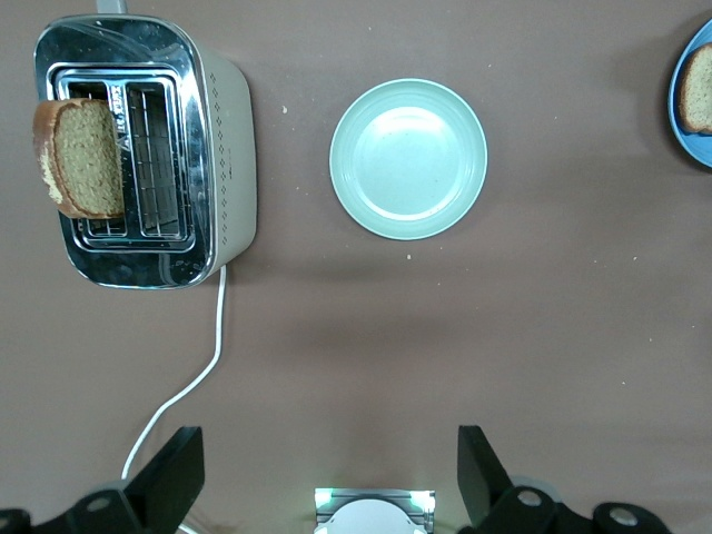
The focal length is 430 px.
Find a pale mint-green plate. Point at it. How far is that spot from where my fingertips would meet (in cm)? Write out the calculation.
Where the fingertips would meet: at (332, 434), depth ~ 16.4 cm
Pale mint-green plate: at (408, 158), depth ~ 56.1 cm
Forward = object depth - fingertip depth = 56.1 - 16.4 = 39.7 cm
Right of the fingertips ~ 7.4 cm
Down from the fingertips ~ -20.9 cm
Straight-line distance = sqrt(forward**2 + right**2 + down**2) = sqrt(39.7**2 + 7.4**2 + (-20.9)**2) = 45.5 cm
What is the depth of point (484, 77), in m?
0.541
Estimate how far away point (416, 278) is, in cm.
60.9
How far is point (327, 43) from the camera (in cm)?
53.4
